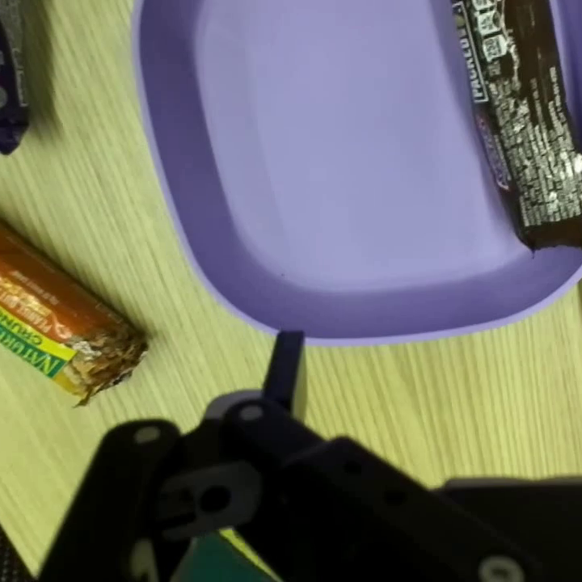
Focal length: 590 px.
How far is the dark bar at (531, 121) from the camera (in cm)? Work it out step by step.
Real size ≈ 3.4 cm
Endpoints: (479, 134), (568, 113)
Size in the image = √((568 - 479)² + (134 - 113)²) = 91 px
Depth = focal length × real size / size in the image = 590 × 3.4 / 91 = 22.0 cm
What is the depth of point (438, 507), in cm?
8.0
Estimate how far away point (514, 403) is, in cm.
30.9
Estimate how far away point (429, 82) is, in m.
0.248
